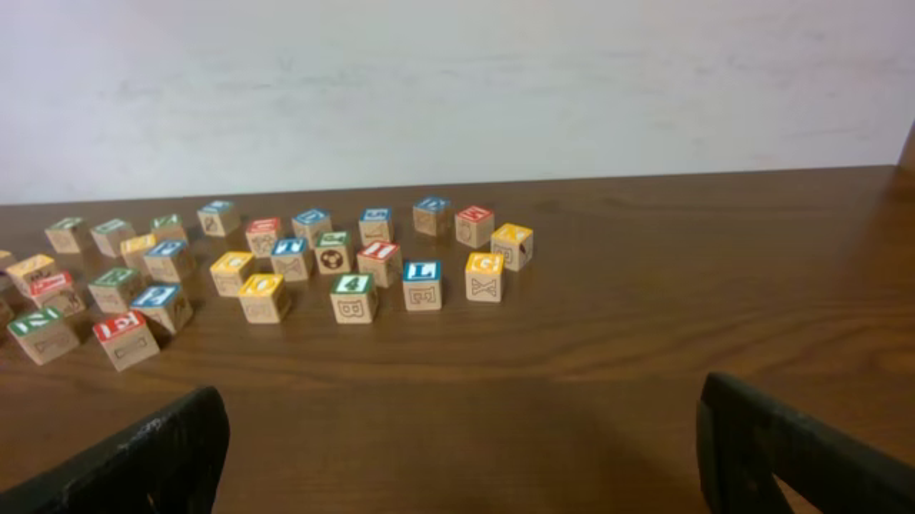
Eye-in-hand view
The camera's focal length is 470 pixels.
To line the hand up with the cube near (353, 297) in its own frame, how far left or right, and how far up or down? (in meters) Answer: left by 0.081, down by 0.115
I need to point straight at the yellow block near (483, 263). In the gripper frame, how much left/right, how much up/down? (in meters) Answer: right by 0.024, down by 0.100
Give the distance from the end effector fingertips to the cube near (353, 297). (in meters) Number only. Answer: 0.289
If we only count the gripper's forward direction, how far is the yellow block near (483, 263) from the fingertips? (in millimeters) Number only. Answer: 285
